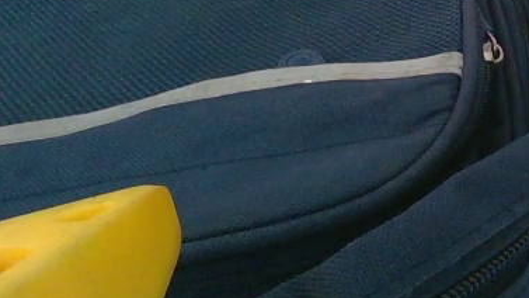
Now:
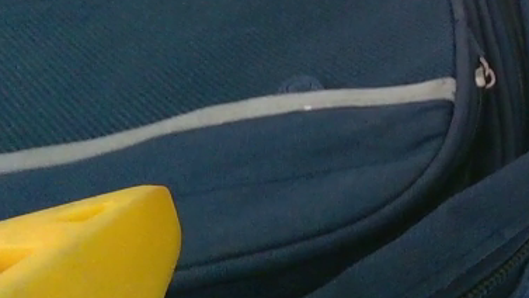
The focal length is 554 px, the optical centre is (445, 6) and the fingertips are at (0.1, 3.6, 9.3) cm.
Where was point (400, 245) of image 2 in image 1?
[405, 220]
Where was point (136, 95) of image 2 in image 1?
[132, 69]
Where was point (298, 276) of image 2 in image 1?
[296, 253]
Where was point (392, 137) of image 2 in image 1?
[396, 111]
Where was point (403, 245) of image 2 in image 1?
[408, 220]
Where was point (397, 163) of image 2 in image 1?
[401, 138]
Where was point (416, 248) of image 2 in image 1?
[422, 223]
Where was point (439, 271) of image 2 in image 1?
[447, 248]
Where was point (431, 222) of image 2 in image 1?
[437, 197]
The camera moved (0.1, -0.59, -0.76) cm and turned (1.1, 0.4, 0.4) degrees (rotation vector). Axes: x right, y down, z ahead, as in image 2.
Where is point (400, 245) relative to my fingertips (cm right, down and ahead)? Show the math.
Same point in image 1: (405, 220)
Lens distortion: small, but the point shifts too little to triangulate reliably
Depth by eye ≈ 11.6 cm
Right of the camera = (x - centre x) × depth / focal length = (400 - 445) × 11.6 / 554 = -0.9 cm
Down from the camera = (y - centre y) × depth / focal length = (245 - 6) × 11.6 / 554 = 5.0 cm
Offset = (right, down, depth) - fingertips = (-0.9, 5.0, 11.6) - (0.1, 3.6, 9.3) = (-1.0, 1.4, 2.3) cm
Between the fingers? no
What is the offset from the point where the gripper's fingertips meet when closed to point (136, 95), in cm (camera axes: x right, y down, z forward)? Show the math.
Same point in image 1: (132, 69)
Lens distortion: small, but the point shifts too little to triangulate reliably
Depth by eye ≈ 19.0 cm
Right of the camera = (x - centre x) × depth / focal length = (136 - 445) × 19.0 / 554 = -10.6 cm
Down from the camera = (y - centre y) × depth / focal length = (95 - 6) × 19.0 / 554 = 3.1 cm
Offset = (right, down, depth) - fingertips = (-10.6, 3.1, 19.0) - (0.1, 3.6, 9.3) = (-10.7, -0.5, 9.7) cm
Between the fingers? no
